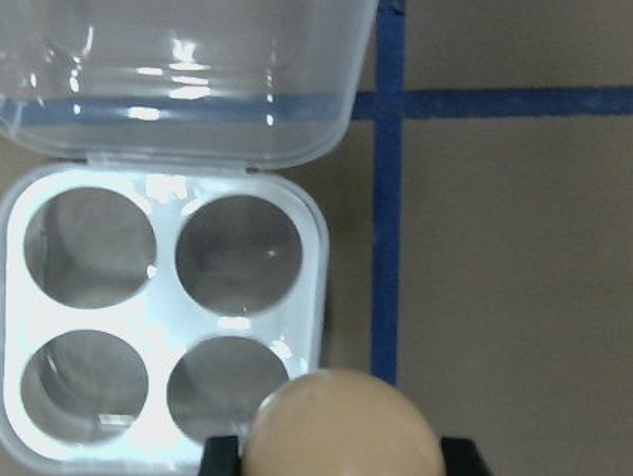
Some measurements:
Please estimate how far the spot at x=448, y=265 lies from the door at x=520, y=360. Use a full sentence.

This image doesn't seem to have a door in it.

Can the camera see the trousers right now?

No

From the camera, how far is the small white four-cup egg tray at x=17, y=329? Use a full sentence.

The small white four-cup egg tray at x=17, y=329 has a depth from the camera of 214 mm.

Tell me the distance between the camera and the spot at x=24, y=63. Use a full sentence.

Along the camera's viewing axis, the spot at x=24, y=63 is 232 mm out.

